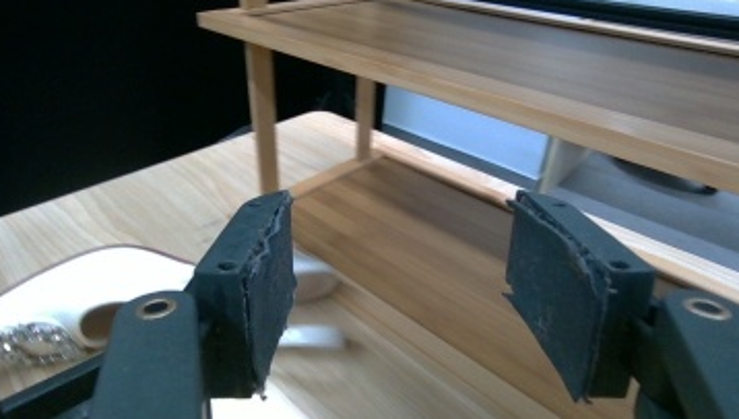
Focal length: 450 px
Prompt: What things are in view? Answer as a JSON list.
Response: ["wooden shelf", "wooden tabletop", "white item with a shiny silver decoration", "dark gripper fingers"]

Prompt: Where along the depth axis is the point at x=657, y=157, counting from the camera?
Response: 187 mm

Prompt: Find the distance between the point at x=709, y=304 and the camera.
Response: 66 mm

Prompt: What is the distance between the camera and the point at x=436, y=364?
Response: 291 mm

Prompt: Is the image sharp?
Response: No, it's somewhat blurry

Prompt: What is the depth value of the point at x=188, y=254?
Response: 380 mm

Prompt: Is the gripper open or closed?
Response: Open

